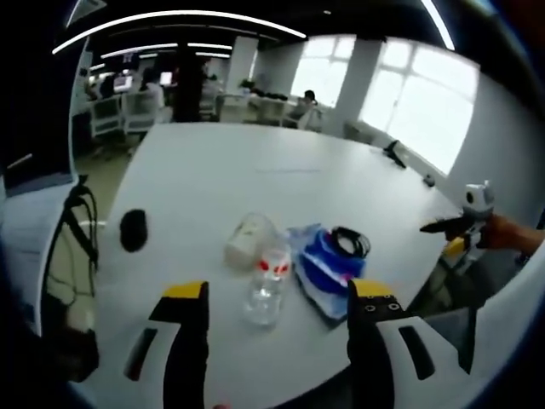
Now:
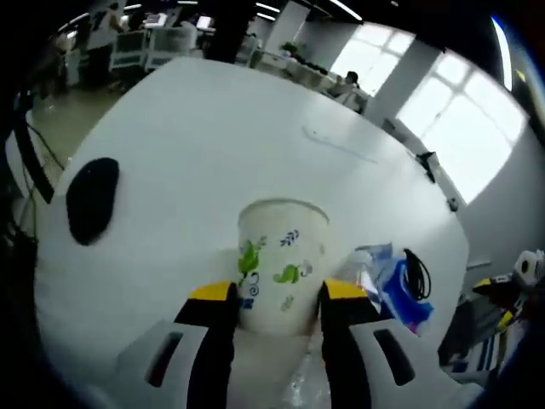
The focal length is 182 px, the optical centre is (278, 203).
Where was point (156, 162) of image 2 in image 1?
[166, 208]
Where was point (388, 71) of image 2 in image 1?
[341, 78]
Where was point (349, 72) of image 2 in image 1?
[306, 92]
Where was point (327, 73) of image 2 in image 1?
[287, 98]
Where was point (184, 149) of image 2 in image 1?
[180, 198]
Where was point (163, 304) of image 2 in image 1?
[183, 272]
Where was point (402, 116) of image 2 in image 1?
[364, 117]
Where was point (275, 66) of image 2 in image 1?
[238, 106]
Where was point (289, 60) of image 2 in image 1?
[250, 97]
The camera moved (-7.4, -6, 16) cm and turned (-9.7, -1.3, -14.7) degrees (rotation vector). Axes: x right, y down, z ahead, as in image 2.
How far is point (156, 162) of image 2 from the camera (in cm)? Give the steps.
Match in image 1: (166, 208)
Lens distortion: too large to triangulate
Depth by eye ~ 19.6 cm
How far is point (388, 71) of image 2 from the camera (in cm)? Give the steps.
Match in image 1: (341, 78)
Lens distortion: too large to triangulate
Depth by eye ~ 212.6 cm
